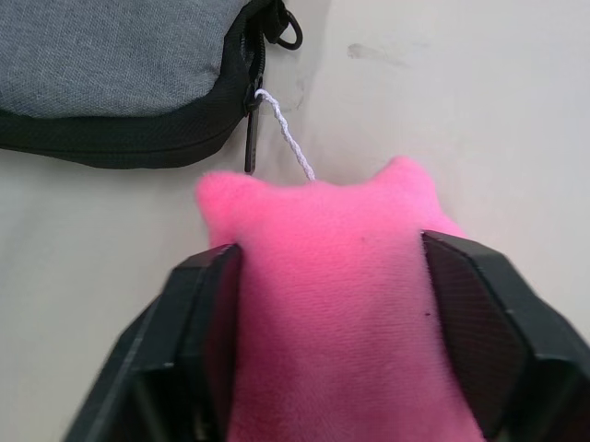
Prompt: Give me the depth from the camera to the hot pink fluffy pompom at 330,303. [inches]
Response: 3.2

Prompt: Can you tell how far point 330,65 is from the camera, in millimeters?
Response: 163

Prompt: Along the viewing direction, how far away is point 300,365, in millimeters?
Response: 77

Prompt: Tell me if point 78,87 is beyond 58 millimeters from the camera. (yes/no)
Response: yes

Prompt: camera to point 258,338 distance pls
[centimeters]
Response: 8.0

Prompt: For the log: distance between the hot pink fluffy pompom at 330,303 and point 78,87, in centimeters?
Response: 9.4

